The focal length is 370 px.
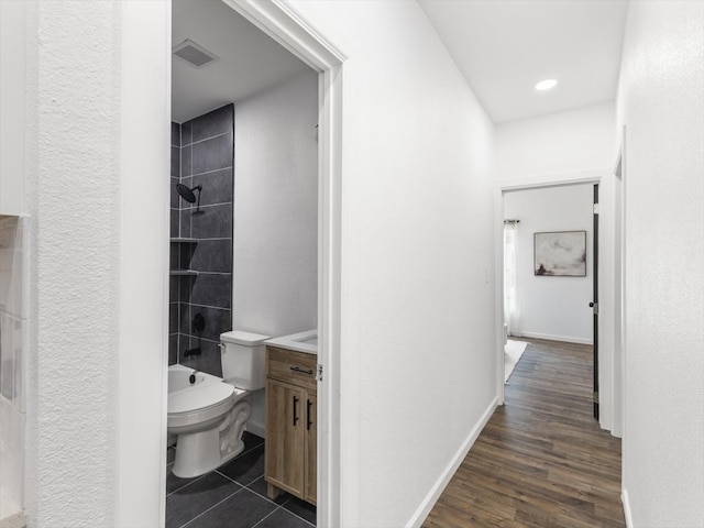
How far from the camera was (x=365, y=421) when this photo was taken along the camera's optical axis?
1.42m

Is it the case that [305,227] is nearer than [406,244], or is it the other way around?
[406,244]

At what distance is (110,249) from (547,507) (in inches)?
95.1

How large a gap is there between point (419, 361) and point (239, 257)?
1.67 m

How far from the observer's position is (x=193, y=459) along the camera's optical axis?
7.52 ft

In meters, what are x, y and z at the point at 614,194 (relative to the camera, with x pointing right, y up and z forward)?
(2.07, 0.55, 2.94)

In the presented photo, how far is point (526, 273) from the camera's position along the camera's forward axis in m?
6.50

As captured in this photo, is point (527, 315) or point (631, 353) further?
point (527, 315)

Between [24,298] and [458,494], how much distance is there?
2289mm

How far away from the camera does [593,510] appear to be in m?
2.00

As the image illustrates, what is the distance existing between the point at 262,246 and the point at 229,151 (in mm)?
857

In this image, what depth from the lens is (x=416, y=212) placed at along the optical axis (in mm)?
1877

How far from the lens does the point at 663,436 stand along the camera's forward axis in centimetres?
109

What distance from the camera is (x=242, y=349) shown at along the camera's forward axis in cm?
257

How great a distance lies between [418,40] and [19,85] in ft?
5.88

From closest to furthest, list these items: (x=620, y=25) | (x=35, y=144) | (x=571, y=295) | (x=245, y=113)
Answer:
1. (x=35, y=144)
2. (x=620, y=25)
3. (x=245, y=113)
4. (x=571, y=295)

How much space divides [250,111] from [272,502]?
103 inches

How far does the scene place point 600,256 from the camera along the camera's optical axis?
305 centimetres

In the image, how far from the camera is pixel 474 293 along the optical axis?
285 centimetres

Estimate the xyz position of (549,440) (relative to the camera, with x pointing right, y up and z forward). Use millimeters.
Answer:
(1466, -1311, 2762)

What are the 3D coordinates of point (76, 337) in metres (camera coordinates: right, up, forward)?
(-0.47, -0.12, 0.63)

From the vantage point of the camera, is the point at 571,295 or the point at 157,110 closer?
the point at 157,110

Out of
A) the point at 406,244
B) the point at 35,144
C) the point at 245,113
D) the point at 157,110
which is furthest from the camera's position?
the point at 245,113
